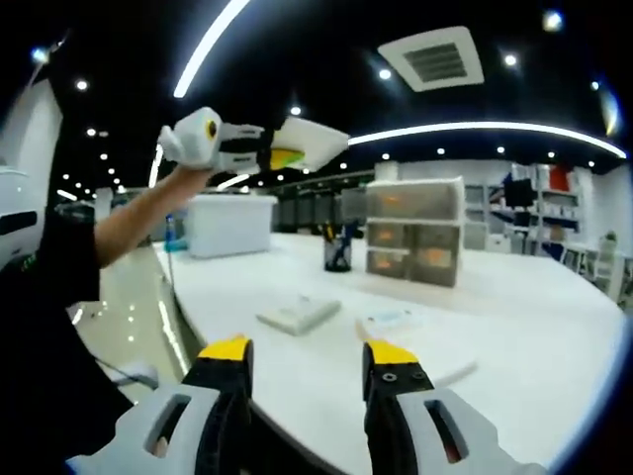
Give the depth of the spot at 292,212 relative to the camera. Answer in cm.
The spot at 292,212 sits about 592.3cm away.

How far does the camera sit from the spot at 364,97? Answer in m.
It's roughly 2.553m from the lens.

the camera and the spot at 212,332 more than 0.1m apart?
yes

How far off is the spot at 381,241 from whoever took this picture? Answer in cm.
About 47.0cm from the camera.

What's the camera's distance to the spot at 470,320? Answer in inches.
That's 9.1in.

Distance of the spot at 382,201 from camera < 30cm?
no

